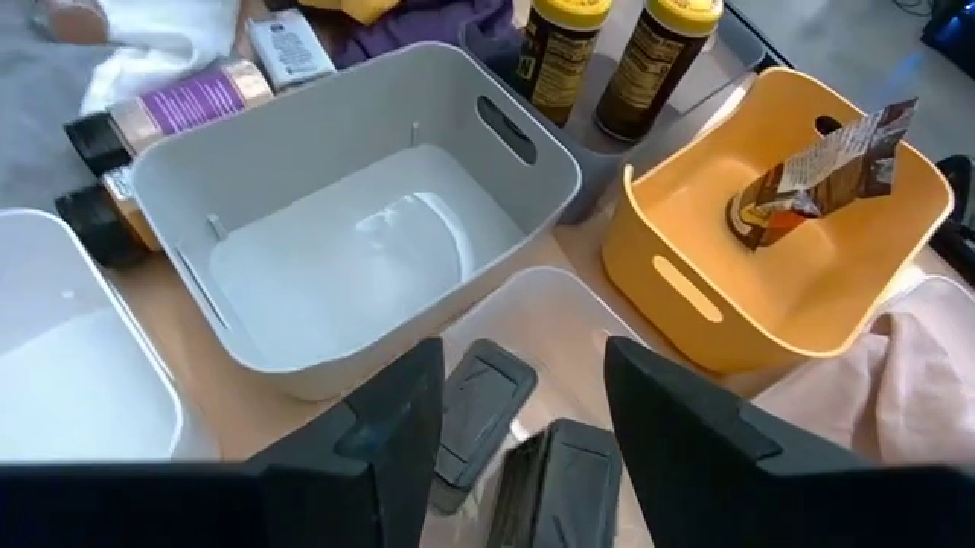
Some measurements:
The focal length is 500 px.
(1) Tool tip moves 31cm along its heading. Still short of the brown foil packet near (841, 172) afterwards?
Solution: no
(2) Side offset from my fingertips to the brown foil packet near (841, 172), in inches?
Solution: 8.0 to the right
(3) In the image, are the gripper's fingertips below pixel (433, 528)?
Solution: no
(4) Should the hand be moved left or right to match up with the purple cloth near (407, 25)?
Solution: left
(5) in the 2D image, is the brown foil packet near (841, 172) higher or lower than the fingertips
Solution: higher
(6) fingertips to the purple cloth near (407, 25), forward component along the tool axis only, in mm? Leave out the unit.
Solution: 346
